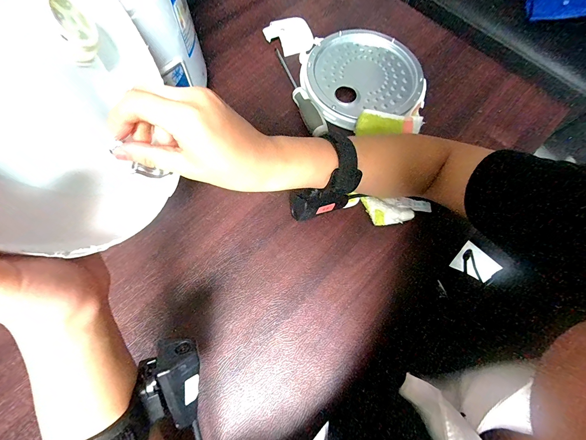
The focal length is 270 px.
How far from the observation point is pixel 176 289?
33.2cm

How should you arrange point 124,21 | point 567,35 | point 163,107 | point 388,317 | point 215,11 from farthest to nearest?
point 215,11 → point 567,35 → point 388,317 → point 124,21 → point 163,107

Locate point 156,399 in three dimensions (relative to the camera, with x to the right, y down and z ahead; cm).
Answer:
(-10.1, 13.3, 20.1)

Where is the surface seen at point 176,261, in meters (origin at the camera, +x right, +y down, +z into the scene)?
(-0.148, 0.052, 0.344)

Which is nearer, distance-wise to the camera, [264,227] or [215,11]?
[264,227]

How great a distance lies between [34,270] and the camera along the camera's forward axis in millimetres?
130

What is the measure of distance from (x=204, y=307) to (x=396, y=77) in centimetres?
44.9

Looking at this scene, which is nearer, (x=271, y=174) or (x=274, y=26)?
(x=271, y=174)

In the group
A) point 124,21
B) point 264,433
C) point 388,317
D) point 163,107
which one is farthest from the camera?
point 388,317

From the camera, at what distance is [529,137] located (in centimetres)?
47.7

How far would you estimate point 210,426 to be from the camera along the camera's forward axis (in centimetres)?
28.7

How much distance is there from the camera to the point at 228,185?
230 millimetres

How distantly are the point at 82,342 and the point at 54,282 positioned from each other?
4.3cm

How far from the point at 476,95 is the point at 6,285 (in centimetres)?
62.9

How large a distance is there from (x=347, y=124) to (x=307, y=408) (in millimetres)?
377

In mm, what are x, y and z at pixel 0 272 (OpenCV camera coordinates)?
(-124, 22, 115)

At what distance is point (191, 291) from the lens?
0.33 m

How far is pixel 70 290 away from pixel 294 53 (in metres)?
0.47

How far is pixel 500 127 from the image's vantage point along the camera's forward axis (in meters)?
0.48

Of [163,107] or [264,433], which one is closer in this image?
[163,107]

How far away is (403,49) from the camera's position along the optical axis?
465mm

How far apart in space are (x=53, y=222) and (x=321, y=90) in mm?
379

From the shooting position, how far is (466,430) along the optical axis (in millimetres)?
159
